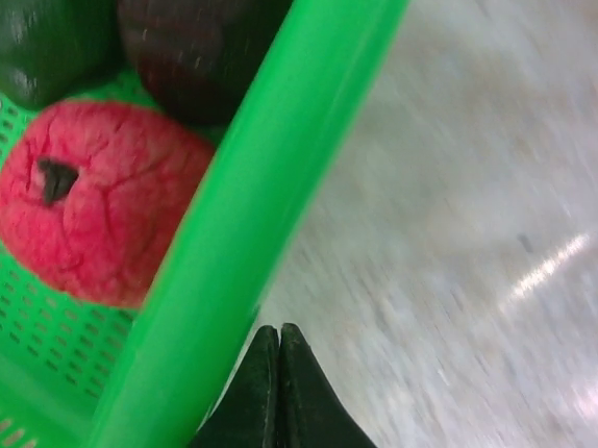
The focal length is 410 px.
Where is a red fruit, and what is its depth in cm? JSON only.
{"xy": [96, 187], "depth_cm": 12.2}
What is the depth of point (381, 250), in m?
0.145
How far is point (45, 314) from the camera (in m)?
0.167
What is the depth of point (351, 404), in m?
0.146
